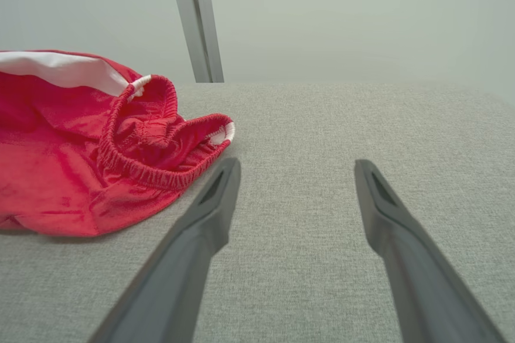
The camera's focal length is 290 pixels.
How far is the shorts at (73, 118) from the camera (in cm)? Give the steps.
True span ≈ 13.9 cm
Opposite edges: (73, 52), (73, 236)
Span in the image = 236 − 52 = 184 px
Depth = focal length × true span / span in the image = 290 × 13.9 / 184 = 21.9 cm
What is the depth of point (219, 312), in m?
0.173
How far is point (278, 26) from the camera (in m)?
0.698
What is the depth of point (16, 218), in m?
0.199
